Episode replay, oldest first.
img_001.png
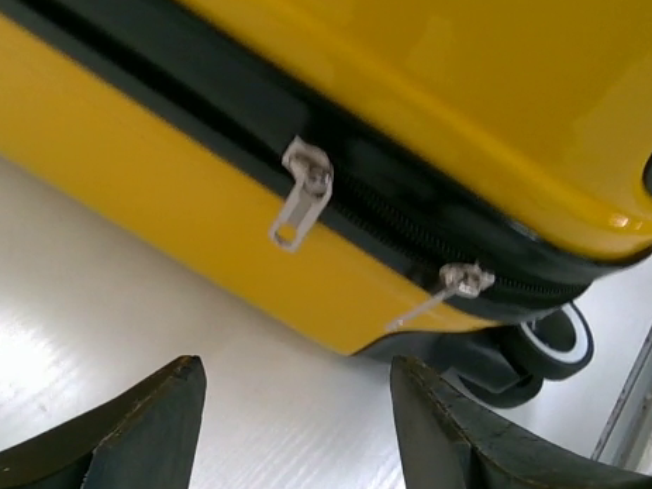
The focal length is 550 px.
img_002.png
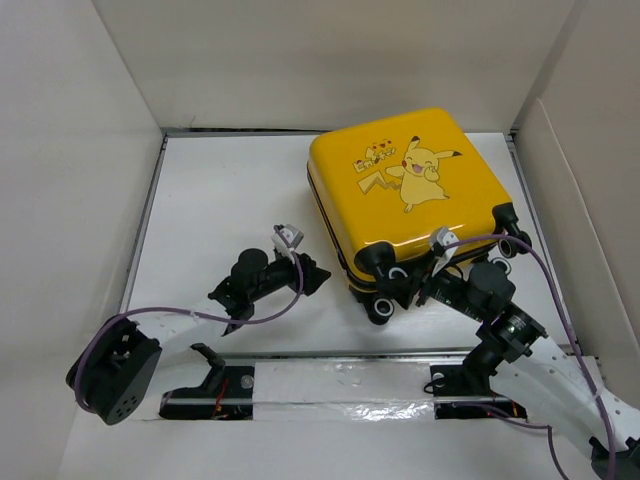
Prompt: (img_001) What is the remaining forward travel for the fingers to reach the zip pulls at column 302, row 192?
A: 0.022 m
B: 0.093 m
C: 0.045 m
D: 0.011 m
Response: C

